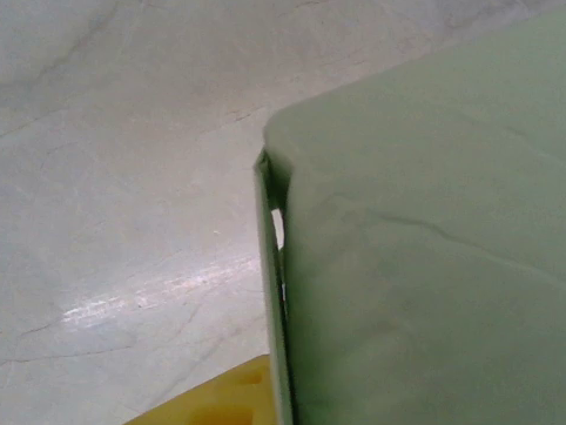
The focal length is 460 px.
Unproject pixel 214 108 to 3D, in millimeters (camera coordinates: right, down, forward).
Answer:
(-35, -52, 233)

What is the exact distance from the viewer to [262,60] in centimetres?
23.4

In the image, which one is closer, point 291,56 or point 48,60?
point 48,60

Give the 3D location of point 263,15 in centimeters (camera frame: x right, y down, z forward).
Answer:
(-0.9, -9.7, 22.6)

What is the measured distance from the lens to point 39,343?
0.795ft

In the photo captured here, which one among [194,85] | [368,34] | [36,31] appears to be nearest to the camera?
[36,31]

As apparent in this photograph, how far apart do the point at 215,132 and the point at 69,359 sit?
5.75 inches

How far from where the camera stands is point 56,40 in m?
0.197

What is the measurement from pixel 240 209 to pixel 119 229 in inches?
2.53

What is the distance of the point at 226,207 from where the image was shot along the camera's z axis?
0.256 metres

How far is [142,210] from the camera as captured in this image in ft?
0.781

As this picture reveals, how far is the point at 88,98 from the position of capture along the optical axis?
0.210 meters

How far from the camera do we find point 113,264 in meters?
0.243

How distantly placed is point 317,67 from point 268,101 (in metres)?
0.033

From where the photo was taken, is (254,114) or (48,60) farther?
(254,114)

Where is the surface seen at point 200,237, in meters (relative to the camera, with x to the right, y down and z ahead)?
(-0.045, 0.014, 0.256)

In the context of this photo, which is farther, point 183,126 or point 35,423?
point 35,423

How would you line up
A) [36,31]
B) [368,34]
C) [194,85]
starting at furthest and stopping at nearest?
[368,34]
[194,85]
[36,31]

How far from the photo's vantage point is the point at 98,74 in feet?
0.681

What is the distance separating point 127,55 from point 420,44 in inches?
6.43

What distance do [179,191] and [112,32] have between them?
8.2 cm

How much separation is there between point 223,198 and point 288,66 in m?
0.078

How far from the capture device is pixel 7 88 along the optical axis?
0.196 m
